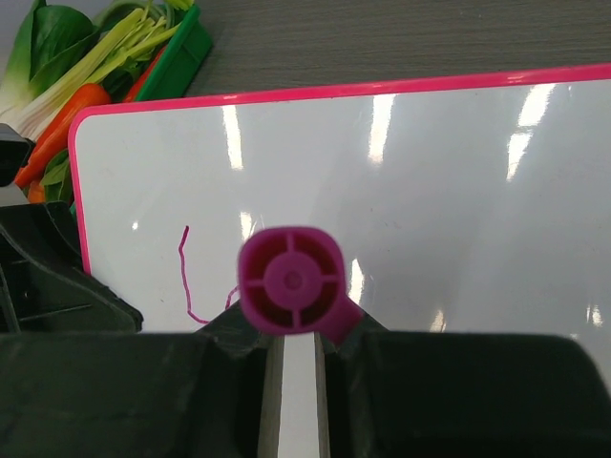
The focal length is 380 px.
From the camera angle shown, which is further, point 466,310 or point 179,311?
point 179,311

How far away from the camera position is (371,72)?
16.52 inches

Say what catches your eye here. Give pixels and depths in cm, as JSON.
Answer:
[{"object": "pink marker", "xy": [292, 279], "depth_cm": 6.3}, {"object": "board", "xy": [430, 172], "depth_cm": 16.9}]

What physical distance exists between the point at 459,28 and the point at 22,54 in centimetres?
52.6

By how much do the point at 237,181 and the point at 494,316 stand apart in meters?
0.145

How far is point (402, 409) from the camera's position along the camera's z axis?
0.031m

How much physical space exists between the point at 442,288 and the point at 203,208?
0.450 feet

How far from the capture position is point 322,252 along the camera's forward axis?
0.065m

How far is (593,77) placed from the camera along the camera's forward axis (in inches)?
5.54

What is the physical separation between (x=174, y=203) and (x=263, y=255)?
0.178m

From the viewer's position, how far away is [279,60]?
1.615ft

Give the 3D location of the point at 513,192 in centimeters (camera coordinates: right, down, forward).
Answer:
(8.8, -1.5, 15.8)

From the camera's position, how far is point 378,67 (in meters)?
0.417

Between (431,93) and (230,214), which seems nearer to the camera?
(431,93)

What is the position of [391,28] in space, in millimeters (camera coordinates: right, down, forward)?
(99, -233, 431)

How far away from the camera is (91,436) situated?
0.029 meters

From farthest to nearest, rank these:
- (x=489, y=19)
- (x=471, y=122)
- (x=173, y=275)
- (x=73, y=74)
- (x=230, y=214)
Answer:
(x=73, y=74)
(x=489, y=19)
(x=173, y=275)
(x=230, y=214)
(x=471, y=122)

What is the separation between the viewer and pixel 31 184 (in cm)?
48.3
